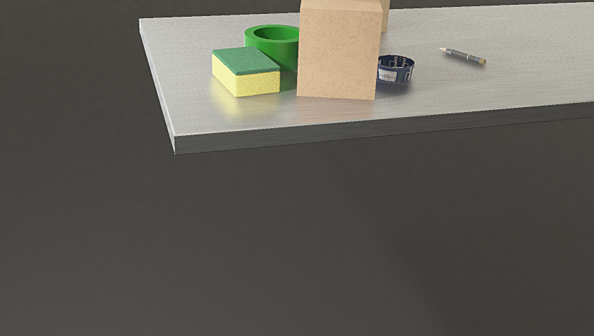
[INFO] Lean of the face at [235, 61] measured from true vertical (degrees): 90 deg
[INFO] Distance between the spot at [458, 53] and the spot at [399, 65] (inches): 5.6 in
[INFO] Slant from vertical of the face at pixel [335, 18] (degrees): 0 deg
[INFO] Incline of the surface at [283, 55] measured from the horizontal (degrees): 90 deg
